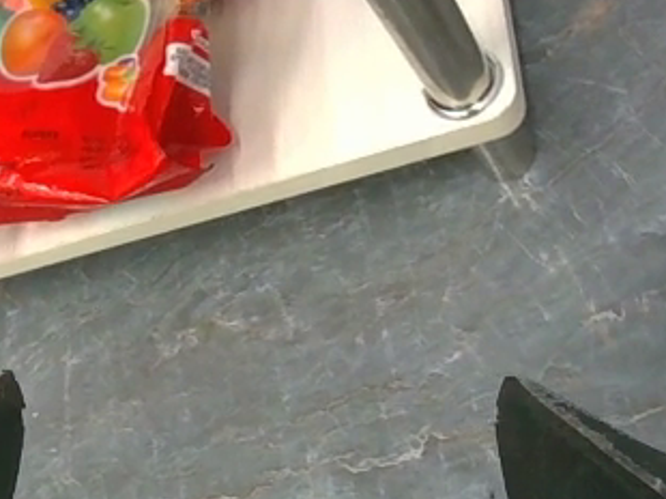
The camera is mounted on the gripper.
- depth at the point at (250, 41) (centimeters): 38.4
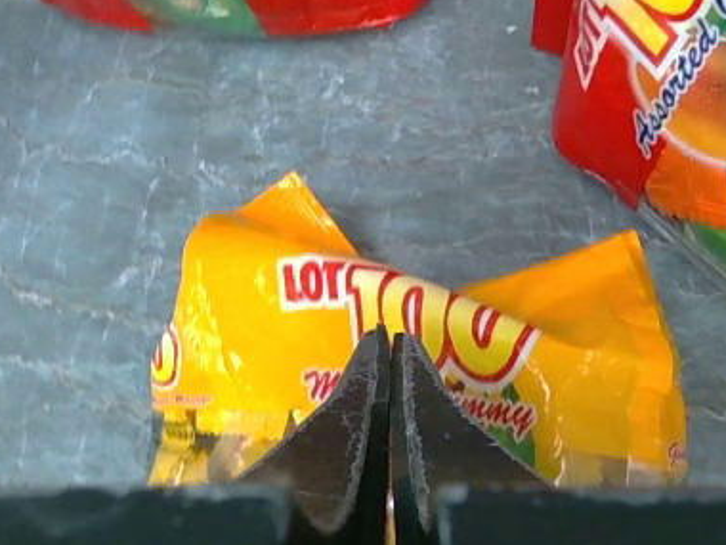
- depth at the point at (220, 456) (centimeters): 20.4
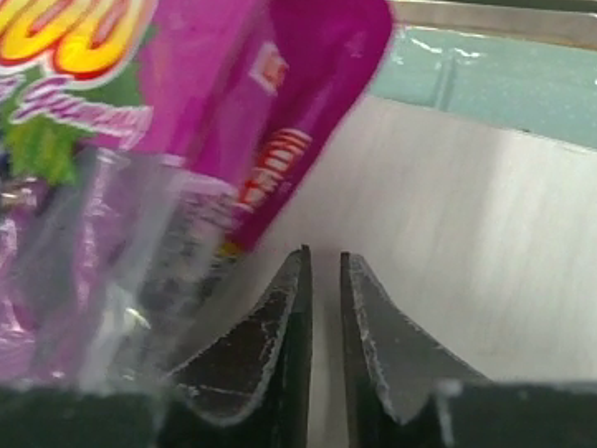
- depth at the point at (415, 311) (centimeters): 10.6
